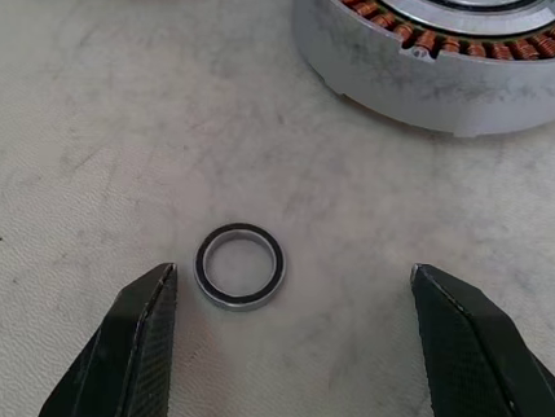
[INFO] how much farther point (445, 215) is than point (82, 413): 5.9 centimeters.
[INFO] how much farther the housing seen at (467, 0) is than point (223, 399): 2.6 centimeters.
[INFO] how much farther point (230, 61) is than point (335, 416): 4.6 centimeters.
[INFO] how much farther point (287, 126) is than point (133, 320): 5.6 centimeters.
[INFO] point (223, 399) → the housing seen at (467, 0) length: 10.6 centimeters.
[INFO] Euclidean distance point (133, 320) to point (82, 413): 1.7 centimeters.
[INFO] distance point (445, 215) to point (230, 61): 7.2 centimeters.
